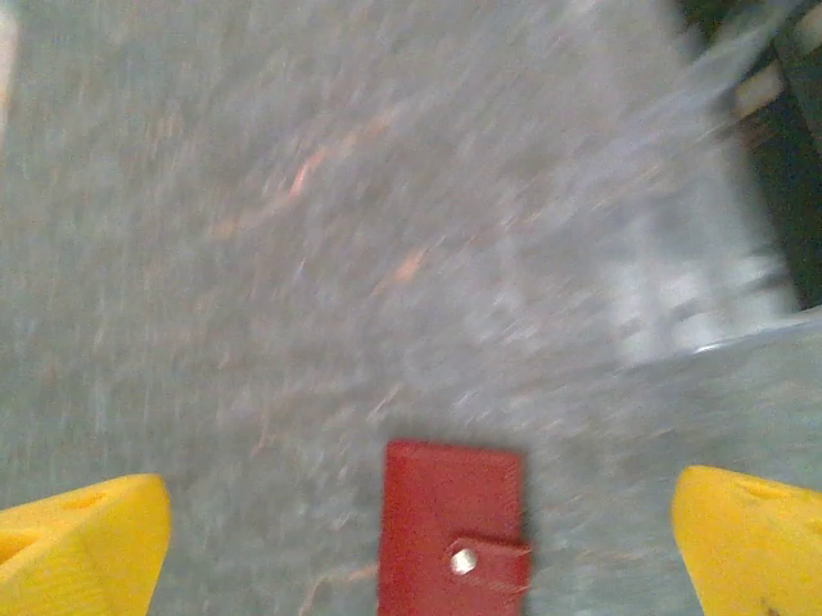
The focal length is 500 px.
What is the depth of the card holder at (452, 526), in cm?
27.5
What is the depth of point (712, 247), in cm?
22.6
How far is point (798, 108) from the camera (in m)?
0.16
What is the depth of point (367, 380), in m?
0.31
